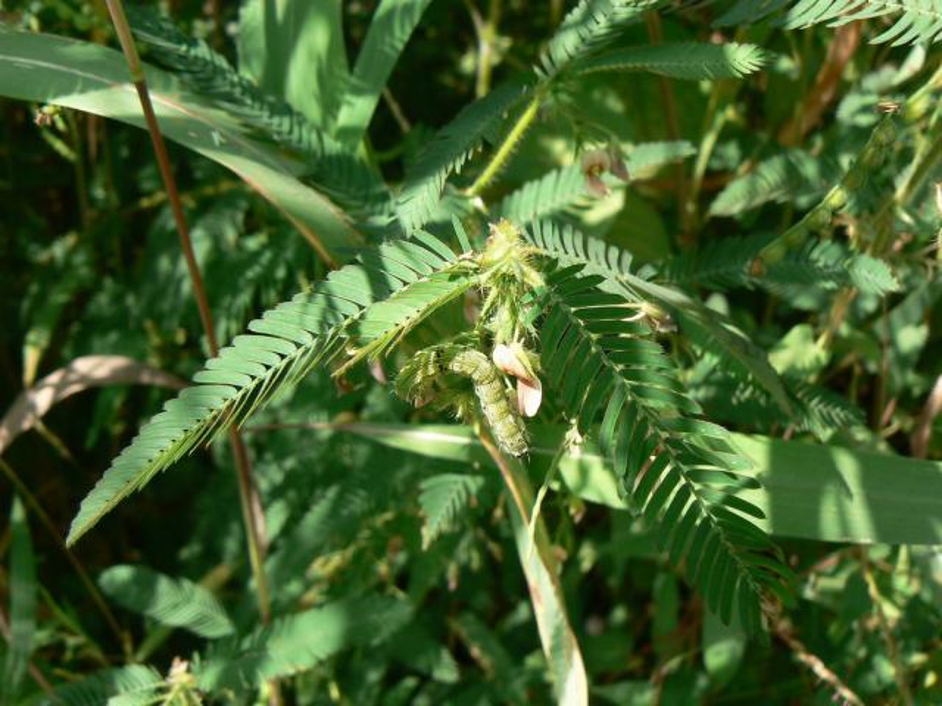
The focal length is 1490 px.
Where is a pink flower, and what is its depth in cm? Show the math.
Pixel: (523, 375)
Opposite edges: (502, 343), (536, 412)
Apparent size = √((536 − 502)² + (412 − 343)²) = 77 px
Physical size ≈ 1.0 cm
Distance from the camera = focal length × physical size / apparent size = 1490 × 1.0 / 77 = 19.4 cm
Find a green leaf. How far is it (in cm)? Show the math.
Pixel: (284, 359)
Opposite edges: (66, 539), (446, 250)
Apparent size = √((446 − 66)² + (539 − 250)²) = 477 px
Physical size ≈ 6.7 cm
Distance from the camera = focal length × physical size / apparent size = 1490 × 6.7 / 477 = 20.9 cm
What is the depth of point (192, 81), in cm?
27.5
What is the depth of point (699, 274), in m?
0.275
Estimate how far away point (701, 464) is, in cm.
20.2
